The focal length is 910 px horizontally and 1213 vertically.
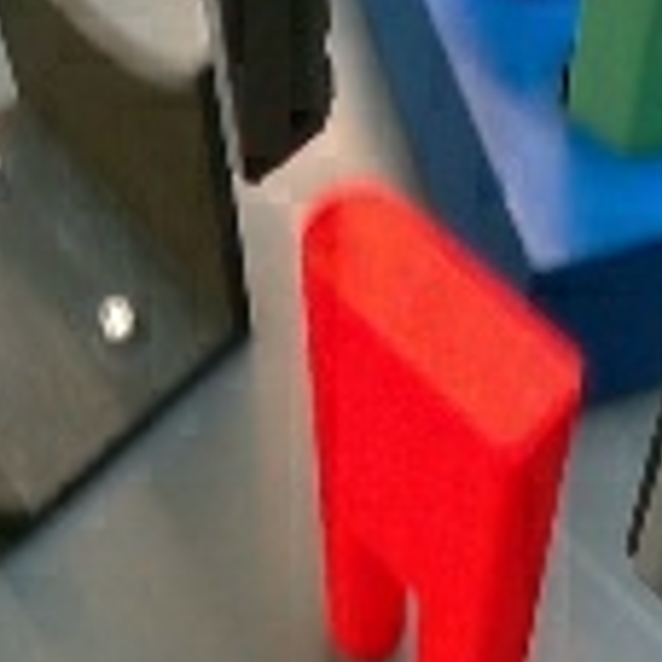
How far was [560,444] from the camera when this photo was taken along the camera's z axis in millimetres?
143

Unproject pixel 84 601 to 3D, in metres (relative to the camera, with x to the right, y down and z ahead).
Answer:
(-0.064, 0.053, 0.239)

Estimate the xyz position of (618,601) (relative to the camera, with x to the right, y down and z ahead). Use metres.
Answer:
(0.076, 0.053, 0.230)

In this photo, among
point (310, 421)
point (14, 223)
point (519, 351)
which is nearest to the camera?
point (519, 351)

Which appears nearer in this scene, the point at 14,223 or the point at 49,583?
the point at 49,583

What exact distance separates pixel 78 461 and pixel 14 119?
11.9cm

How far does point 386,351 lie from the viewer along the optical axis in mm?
147

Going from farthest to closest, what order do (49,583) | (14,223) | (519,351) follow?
(14,223) > (49,583) > (519,351)

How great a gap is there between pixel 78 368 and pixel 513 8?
6.00 inches

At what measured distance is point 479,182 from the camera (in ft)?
0.848

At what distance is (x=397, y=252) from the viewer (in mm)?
155

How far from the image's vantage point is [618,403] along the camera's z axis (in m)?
0.264

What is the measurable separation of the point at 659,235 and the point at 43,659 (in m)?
0.177

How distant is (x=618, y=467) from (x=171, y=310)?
13.8cm

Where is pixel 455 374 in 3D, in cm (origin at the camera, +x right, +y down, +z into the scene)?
(2.0, 0.5, 14.1)

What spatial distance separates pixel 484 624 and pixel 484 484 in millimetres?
32

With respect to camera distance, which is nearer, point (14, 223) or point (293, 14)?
point (293, 14)

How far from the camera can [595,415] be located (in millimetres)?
262

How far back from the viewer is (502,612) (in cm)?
15.9

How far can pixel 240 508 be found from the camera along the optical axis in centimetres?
25.2

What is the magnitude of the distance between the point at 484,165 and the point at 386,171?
7.5 centimetres

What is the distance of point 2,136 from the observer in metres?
0.327

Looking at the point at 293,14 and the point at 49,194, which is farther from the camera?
the point at 49,194
